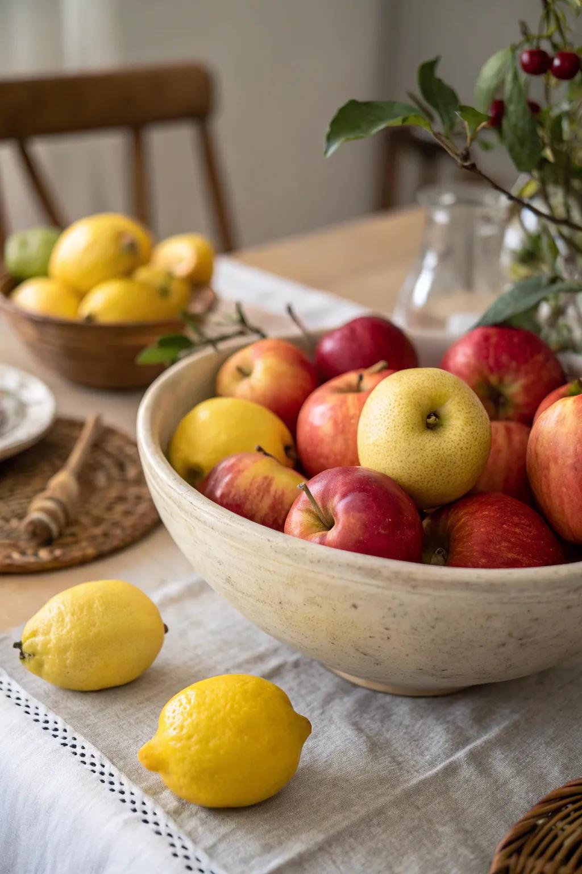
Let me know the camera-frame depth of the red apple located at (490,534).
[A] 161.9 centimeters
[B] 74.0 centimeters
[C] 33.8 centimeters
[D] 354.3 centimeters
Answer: B
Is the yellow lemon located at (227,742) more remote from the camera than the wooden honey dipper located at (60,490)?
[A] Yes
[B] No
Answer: B
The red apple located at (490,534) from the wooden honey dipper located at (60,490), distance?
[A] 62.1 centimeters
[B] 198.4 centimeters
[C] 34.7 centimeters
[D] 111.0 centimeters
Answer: C
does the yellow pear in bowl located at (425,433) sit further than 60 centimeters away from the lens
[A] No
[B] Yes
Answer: B
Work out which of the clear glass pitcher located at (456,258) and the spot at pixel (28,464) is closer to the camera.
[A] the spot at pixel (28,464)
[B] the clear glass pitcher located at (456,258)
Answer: A
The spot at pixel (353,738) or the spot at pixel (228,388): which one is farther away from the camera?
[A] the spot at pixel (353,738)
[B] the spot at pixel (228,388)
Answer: B
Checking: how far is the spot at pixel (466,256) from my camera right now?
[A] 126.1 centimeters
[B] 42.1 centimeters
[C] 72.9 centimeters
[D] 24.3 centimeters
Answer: A
